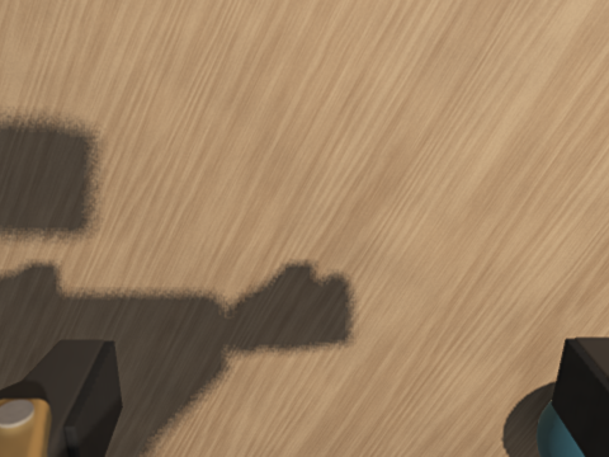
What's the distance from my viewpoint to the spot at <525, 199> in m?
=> I'd estimate 0.216m.
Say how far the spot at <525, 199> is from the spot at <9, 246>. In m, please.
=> I get 0.191m.
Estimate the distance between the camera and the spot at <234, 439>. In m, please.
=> 0.254m.
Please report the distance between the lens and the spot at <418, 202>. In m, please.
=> Close to 0.215m.
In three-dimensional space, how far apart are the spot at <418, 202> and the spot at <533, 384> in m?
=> About 0.096m apart.
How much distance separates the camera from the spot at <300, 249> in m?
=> Somewhere near 0.221m.
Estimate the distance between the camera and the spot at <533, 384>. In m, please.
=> Depth: 0.247m.
